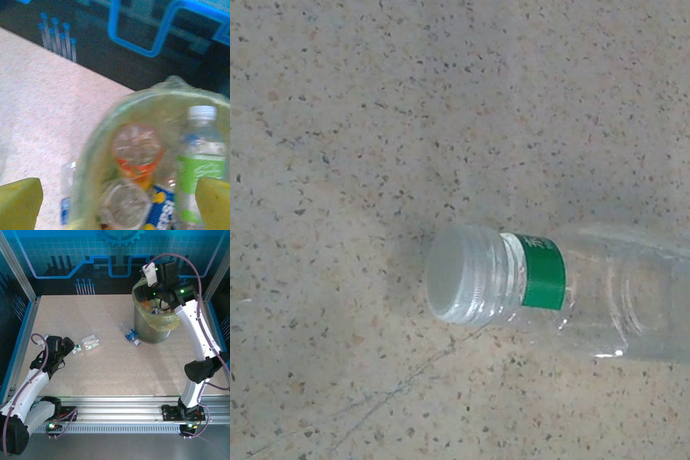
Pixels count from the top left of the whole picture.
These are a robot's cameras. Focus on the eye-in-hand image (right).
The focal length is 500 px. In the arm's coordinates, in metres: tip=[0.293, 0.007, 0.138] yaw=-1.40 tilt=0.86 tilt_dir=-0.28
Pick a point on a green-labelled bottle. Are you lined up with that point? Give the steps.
Green-labelled bottle: pixel (597, 292)
Where the gripper would land, going straight down: (312, 316)
Offset right in the picture ≈ 0.103 m
Offset up in the picture ≈ 0.011 m
Picture right, in the arm's axes = (cos(yaw), sin(yaw)) = (cos(-1.40), sin(-1.40)) = (0.170, -0.985)
Picture up, in the arm's axes = (-sin(yaw), cos(yaw)) = (0.985, 0.170)
Move = offset right × picture right + offset up × picture up = 0.103 × (0.170, -0.985) + 0.011 × (0.985, 0.170) = (0.028, -0.100) m
New position = tip + move = (0.293, 0.007) + (0.028, -0.100) = (0.321, -0.093) m
Length of the move = √(0.028² + (-0.100)²) = 0.104 m
Lined up (within 0.02 m)? 0.104 ≥ 0.02, so no
